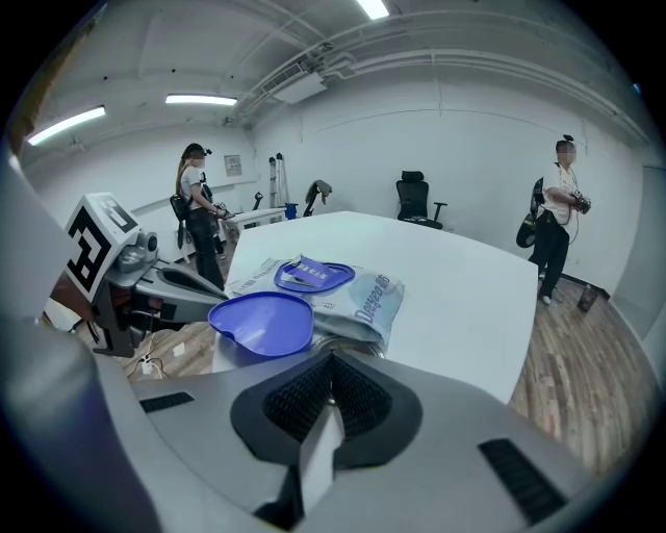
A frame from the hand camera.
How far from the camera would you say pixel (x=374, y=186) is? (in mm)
approximately 2449 millimeters

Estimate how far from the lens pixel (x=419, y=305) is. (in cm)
approximately 18.1 centimeters

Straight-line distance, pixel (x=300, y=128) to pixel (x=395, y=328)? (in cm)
approximately 387.2 centimeters

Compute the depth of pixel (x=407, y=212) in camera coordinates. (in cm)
approximately 215.9 centimeters

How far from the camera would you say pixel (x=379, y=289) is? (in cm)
approximately 16.9 centimeters

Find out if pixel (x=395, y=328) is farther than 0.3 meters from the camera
no

